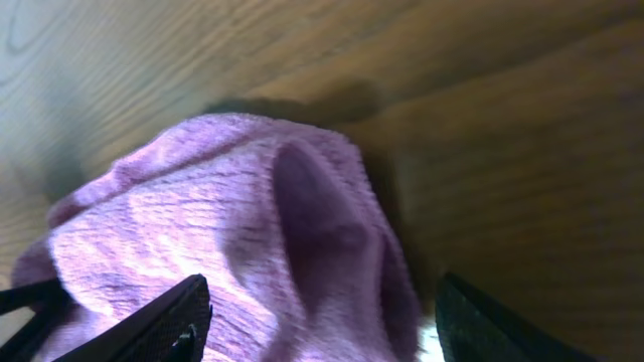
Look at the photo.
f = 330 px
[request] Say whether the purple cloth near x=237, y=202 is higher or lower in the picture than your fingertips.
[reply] higher
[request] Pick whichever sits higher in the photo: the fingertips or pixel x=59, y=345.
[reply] the fingertips
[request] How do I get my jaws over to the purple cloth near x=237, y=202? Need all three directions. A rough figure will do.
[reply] 1 inch to the left, 1 inch up and 1 inch forward
